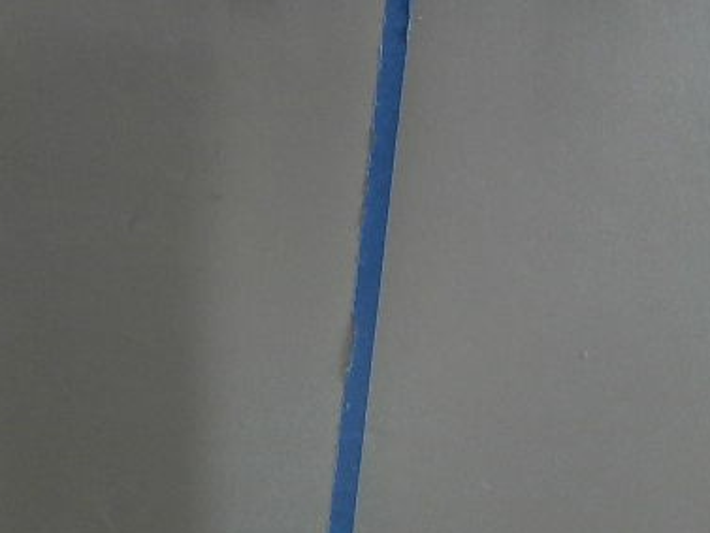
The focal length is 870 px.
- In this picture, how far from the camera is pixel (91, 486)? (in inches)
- 13.9in, roughly.
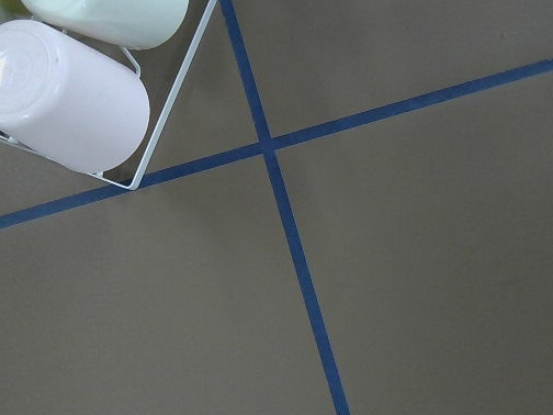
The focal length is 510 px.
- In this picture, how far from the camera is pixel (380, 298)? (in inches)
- 15.6in, roughly.
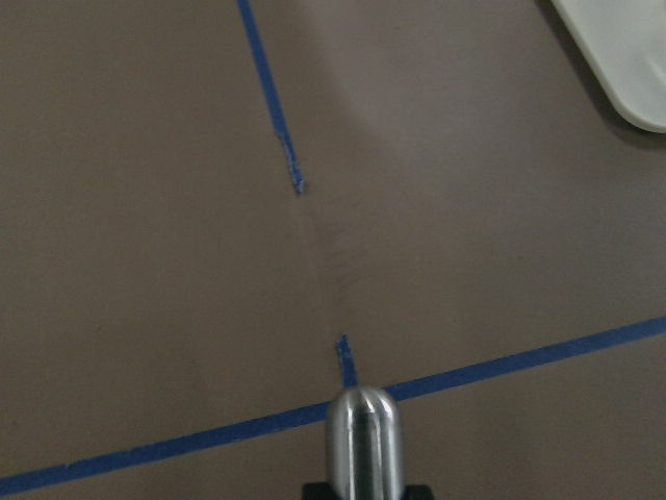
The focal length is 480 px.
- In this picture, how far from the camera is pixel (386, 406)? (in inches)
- 6.5in, roughly.
